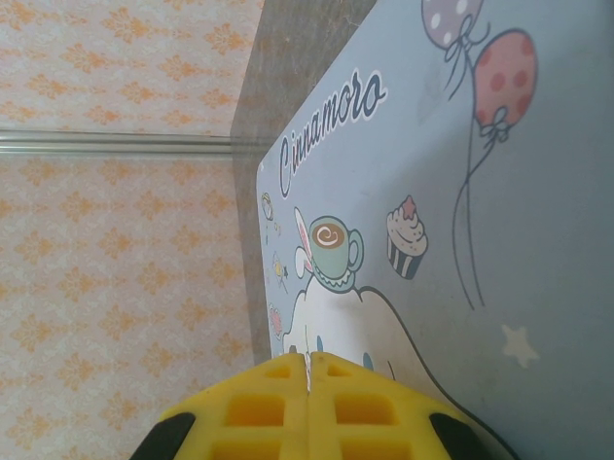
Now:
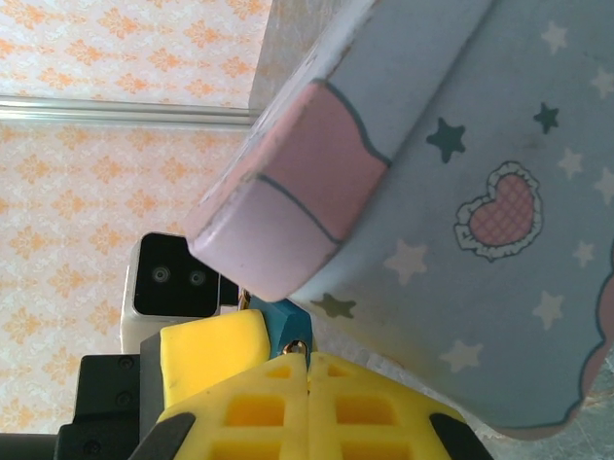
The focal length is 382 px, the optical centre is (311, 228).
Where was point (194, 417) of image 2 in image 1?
on the gripper
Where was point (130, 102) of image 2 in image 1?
[102, 132]
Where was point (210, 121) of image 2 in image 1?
[189, 150]
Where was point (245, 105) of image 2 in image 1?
[227, 133]
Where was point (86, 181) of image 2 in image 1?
[53, 220]
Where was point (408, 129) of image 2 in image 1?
out of view
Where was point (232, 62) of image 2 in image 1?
[211, 94]
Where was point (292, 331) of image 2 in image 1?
moved
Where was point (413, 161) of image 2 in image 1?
out of view
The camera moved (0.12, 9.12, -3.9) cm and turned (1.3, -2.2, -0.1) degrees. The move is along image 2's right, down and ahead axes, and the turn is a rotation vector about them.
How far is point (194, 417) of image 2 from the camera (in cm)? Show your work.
Match in image 1: it moves with the camera, so can't triangulate
Depth ~ 6.3 cm
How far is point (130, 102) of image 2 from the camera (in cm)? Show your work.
Match in image 1: (102, 132)
Lens distortion: small
Corrected for the turn = (102, 132) rotated by (-1.3, 2.2, 0.1) degrees = (122, 143)
Disparity in y = 143 - 102 = 41 px
Pixels from centre = 143 - 228 = -85 px
Depth = (focal length * move down - pixels from centre * move ahead) / disparity = (382 * 9.12 - (-85) * (-3.9)) / 41 = (3483.84 - 331.5) / 41 = 3152.34 / 41 = 76.9 cm
